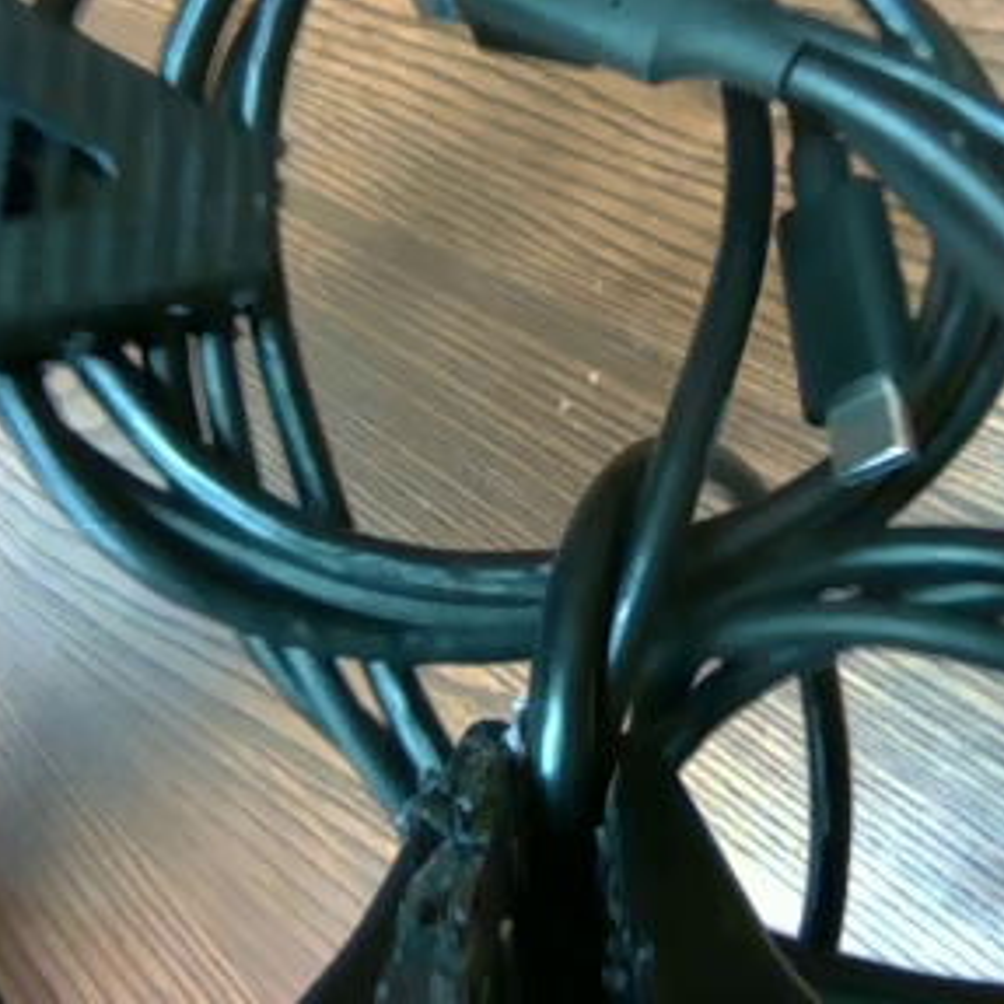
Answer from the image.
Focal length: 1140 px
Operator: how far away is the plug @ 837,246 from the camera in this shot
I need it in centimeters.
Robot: That's 10.6 cm.
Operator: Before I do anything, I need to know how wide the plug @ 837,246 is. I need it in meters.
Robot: 0.011 m, roughly.
